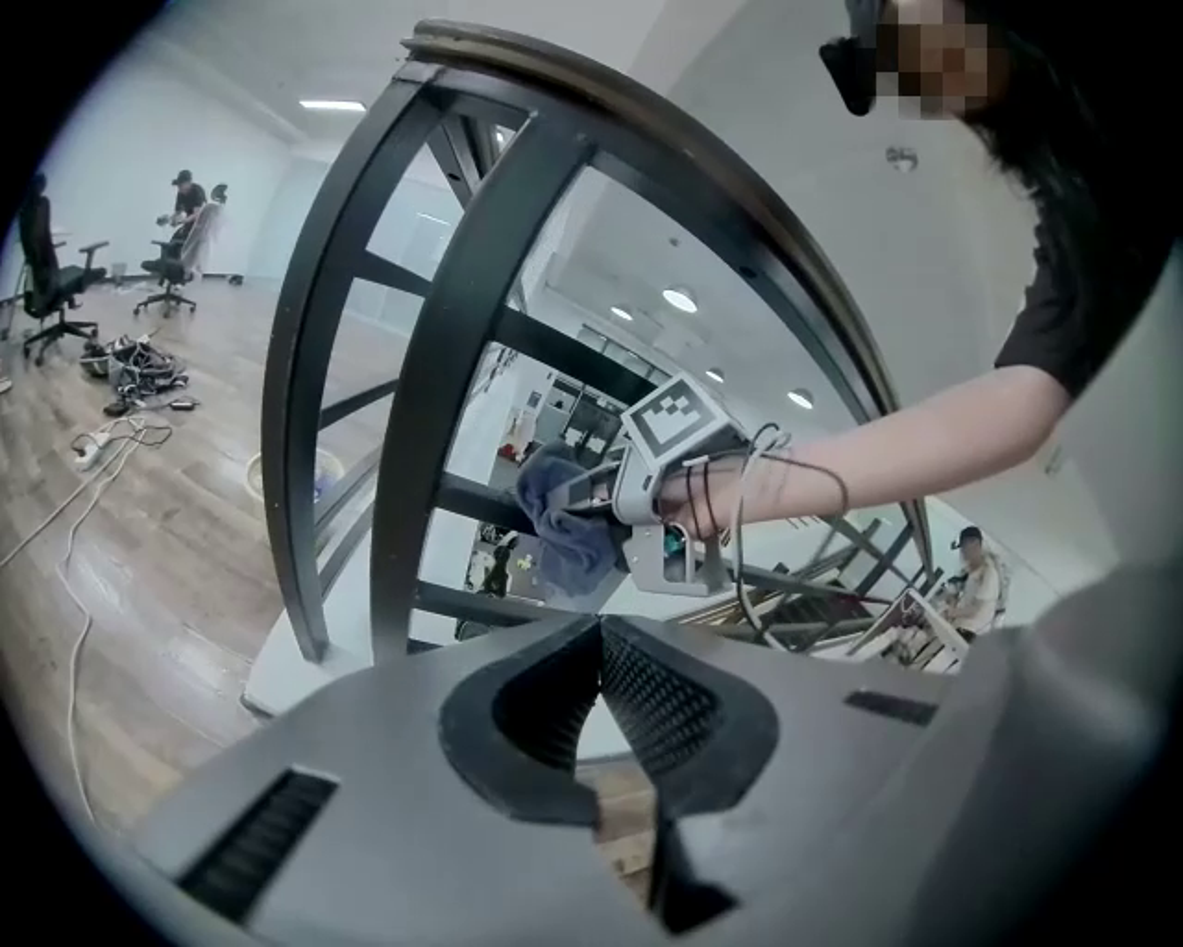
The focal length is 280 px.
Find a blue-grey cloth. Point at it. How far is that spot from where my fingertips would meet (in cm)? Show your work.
Where the fingertips would meet: at (615, 600), depth ≈ 11.0 cm
Blue-grey cloth: at (577, 561), depth ≈ 25.4 cm
Ahead = object depth − fingertip depth = 25.4 − 11.0 = 14.4 cm
Right of the fingertips ≈ -2.6 cm
Down from the fingertips ≈ 3.0 cm
Straight-line distance = √(ahead² + right² + down²) = √(14.4² + (-2.6)² + 3.0²) = 14.9 cm
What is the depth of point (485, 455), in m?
1.544
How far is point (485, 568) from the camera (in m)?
3.418
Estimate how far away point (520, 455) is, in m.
8.479
